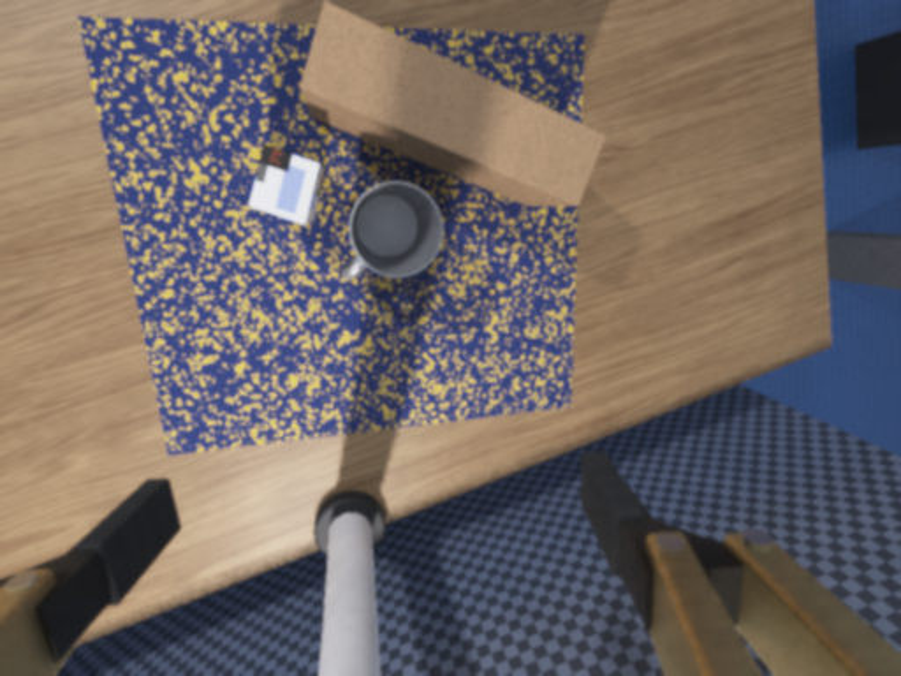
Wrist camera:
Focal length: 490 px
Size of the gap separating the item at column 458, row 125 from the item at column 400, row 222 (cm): 3.5
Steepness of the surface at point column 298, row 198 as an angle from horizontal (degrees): 0
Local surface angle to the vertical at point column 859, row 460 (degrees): 0
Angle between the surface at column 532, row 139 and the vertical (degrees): 90
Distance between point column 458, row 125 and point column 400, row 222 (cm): 16.1
